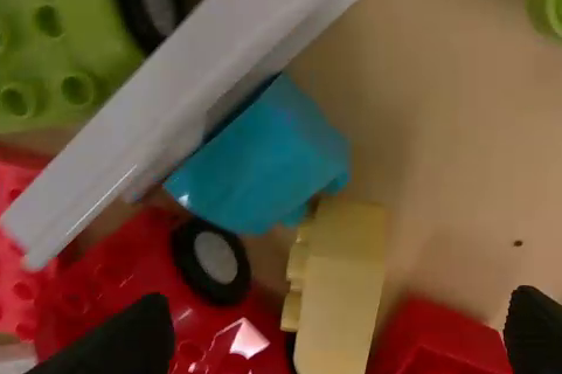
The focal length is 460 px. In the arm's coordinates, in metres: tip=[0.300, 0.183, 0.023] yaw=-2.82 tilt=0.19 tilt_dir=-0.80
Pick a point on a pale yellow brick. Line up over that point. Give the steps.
Pale yellow brick: pixel (346, 298)
Where the gripper would land: (345, 276)
Error right in the image ≈ 0.000 m
Error up in the image ≈ -0.005 m
Image right, in the arm's axes = (cos(yaw), sin(yaw)) = (cos(-2.82), sin(-2.82)) = (-0.949, -0.316)
Image up, in the arm's axes = (-sin(yaw), cos(yaw)) = (0.316, -0.949)
Move = error right * image right + error up * image up = 0.000 * (-0.949, -0.316) + (-0.005) * (0.316, -0.949) = (-0.002, 0.005) m
Goal = tip + move = (0.300, 0.183) + (-0.002, 0.005) = (0.298, 0.188) m
Distance to move = sqrt((-0.002)^2 + 0.005^2) = 0.005 m
Lined up before moving (within 0.02 m)? 0.005 < 0.02, so yes
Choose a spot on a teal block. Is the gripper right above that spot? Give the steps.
Teal block: pixel (261, 158)
Where the gripper would land: (345, 276)
Error right in the image ≈ -0.020 m
Error up in the image ≈ 0.029 m
Image right, in the arm's axes = (cos(yaw), sin(yaw)) = (cos(-2.82), sin(-2.82)) = (-0.949, -0.316)
Image up, in the arm's axes = (-sin(yaw), cos(yaw)) = (0.316, -0.949)
Move = error right * image right + error up * image up = -0.020 * (-0.949, -0.316) + 0.029 * (0.316, -0.949) = (0.028, -0.021) m
Goal = tip + move = (0.300, 0.183) + (0.028, -0.021) = (0.328, 0.162) m
Distance to move = sqrt(0.028^2 + (-0.021)^2) = 0.035 m
Lined up (within 0.02 m)? 0.035 >= 0.02, so no
